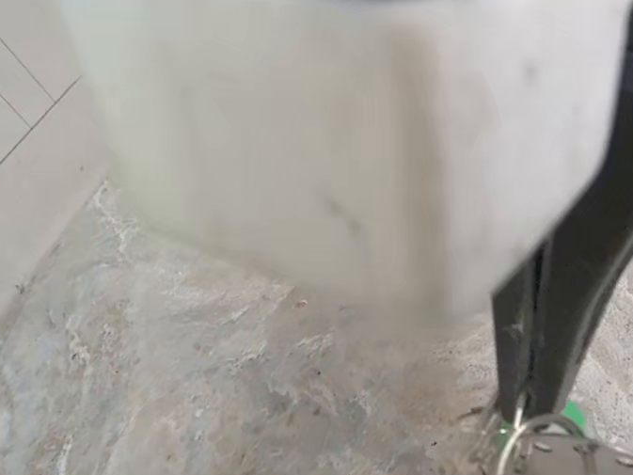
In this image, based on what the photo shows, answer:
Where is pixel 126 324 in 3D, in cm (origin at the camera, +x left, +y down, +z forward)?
(14.3, 6.4, 54.9)

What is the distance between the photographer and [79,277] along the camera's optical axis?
2.037ft

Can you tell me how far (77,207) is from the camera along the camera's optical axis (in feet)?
2.387

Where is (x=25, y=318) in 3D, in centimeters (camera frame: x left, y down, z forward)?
(24.0, 6.3, 61.6)

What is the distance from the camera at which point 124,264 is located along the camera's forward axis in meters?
0.605

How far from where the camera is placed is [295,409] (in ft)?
1.367

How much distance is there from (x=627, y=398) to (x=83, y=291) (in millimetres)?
465

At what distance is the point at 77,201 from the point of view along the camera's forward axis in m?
0.727

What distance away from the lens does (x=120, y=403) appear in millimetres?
493

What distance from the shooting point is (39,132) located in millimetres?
698

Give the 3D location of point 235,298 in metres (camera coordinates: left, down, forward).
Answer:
(0.056, 0.043, 0.511)

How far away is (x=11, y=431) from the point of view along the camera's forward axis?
1.729 feet

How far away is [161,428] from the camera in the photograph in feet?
1.512
